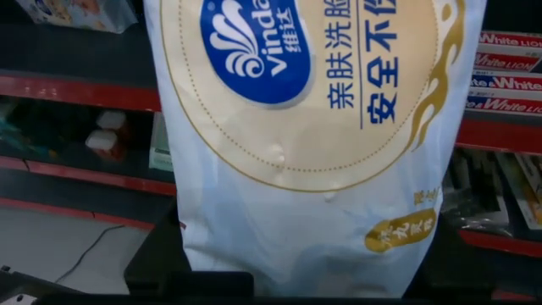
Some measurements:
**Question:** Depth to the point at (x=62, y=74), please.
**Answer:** 483 mm

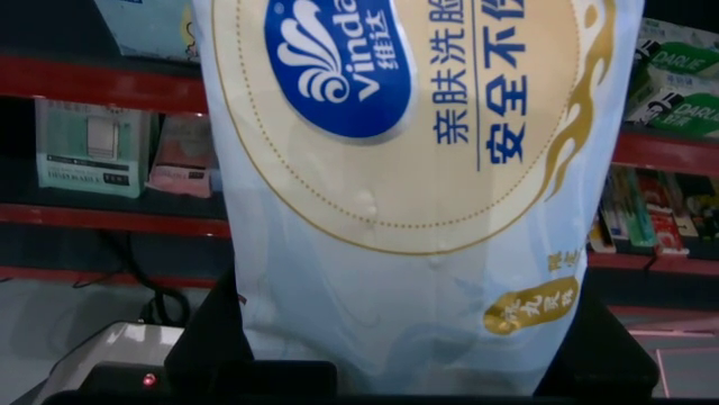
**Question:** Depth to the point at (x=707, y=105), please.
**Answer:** 380 mm

